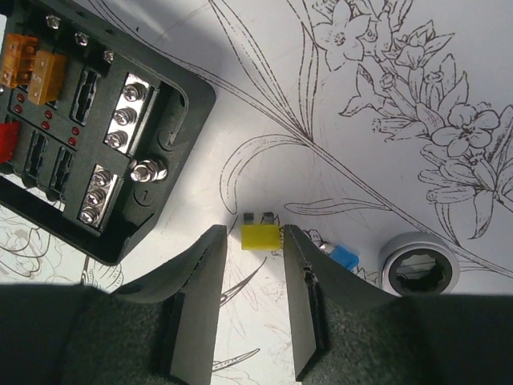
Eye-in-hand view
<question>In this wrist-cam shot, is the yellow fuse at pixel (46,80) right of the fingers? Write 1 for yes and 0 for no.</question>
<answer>0</answer>
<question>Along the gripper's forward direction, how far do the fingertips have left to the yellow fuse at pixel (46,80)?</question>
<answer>roughly 2.0 centimeters</answer>
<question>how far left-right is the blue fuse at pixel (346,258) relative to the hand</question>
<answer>4.7 centimeters to the right</answer>
